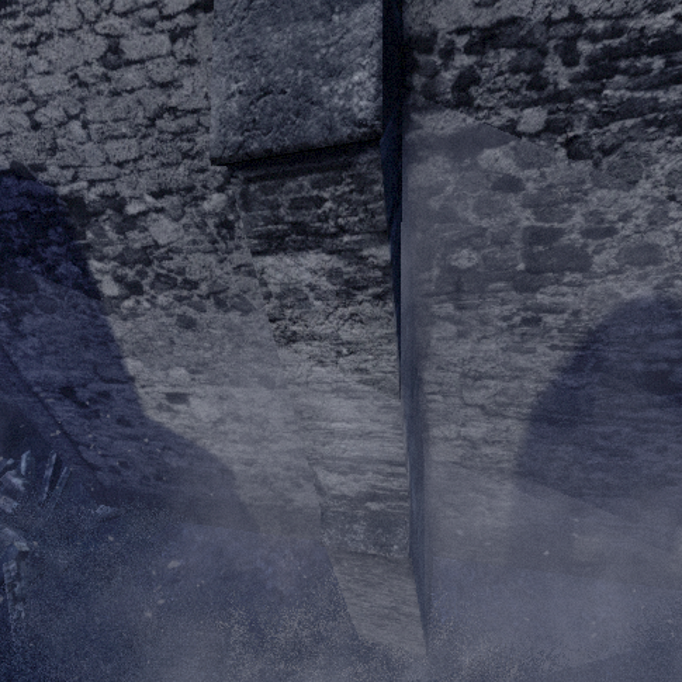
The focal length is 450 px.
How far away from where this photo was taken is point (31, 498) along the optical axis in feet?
20.7

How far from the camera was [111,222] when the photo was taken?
3.26 metres

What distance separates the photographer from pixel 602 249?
9.06 feet

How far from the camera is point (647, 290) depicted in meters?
2.86

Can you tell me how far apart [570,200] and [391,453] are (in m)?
1.73

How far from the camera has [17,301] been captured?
13.0 ft

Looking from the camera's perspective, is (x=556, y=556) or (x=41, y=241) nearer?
(x=41, y=241)

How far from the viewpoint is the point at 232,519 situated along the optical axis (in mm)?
5645

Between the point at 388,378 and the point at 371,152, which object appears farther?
the point at 388,378

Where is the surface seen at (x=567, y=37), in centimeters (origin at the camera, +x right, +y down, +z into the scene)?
(103, -140, 220)

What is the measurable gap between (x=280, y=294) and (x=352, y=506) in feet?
5.31

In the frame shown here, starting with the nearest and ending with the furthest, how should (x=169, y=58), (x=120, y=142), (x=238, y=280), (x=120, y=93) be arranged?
(x=169, y=58) → (x=120, y=93) → (x=120, y=142) → (x=238, y=280)

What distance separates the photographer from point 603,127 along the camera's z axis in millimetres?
2391

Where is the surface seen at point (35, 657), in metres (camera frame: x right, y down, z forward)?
(-3.23, 3.35, 4.43)

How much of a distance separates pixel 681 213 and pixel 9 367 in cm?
590

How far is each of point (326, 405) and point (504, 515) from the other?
9.37 feet

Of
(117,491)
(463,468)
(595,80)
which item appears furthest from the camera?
(117,491)

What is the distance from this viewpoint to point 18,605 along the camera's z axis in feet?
16.1

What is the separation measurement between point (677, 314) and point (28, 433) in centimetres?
922

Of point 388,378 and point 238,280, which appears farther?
point 238,280

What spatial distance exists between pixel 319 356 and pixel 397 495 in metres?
1.12

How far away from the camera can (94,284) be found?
12.0ft

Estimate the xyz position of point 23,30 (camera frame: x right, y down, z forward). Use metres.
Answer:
(-1.90, -1.85, 2.55)
